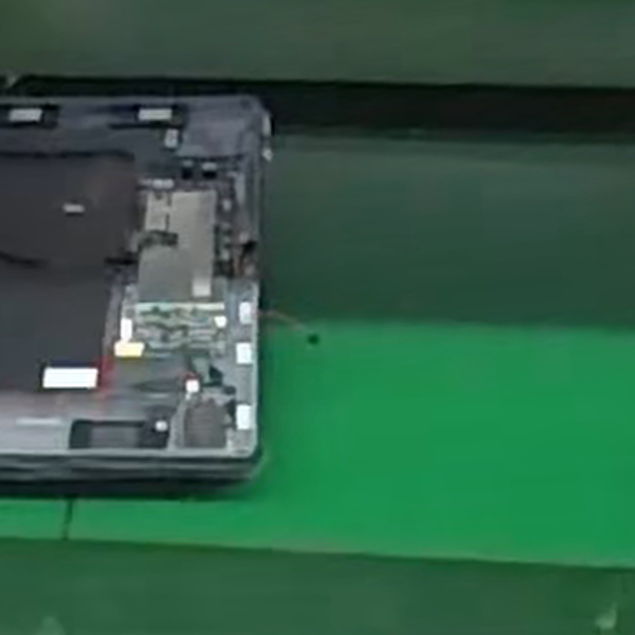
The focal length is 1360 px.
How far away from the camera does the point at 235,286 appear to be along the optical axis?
1.876 ft

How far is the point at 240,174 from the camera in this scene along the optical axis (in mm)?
636

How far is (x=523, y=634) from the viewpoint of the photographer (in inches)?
18.46

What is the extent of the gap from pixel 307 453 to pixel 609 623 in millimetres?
144

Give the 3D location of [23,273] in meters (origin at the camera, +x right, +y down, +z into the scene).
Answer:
(-0.127, -0.019, 0.578)

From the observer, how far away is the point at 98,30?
1.092m

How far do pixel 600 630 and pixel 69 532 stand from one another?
0.188m

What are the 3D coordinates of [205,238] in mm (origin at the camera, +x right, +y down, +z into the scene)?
(-49, -35, 596)

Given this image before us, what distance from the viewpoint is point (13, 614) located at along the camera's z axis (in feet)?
1.494

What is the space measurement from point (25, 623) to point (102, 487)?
6.2 centimetres

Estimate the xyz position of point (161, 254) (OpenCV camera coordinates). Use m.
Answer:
(-0.068, -0.027, 0.588)

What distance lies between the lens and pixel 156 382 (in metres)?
0.529

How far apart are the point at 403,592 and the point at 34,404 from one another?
0.155 metres

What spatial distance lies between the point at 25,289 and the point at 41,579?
0.473 ft

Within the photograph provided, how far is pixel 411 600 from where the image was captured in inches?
18.61

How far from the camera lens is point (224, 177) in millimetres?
634

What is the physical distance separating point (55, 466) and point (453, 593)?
14.8 cm

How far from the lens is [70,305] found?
56.3cm
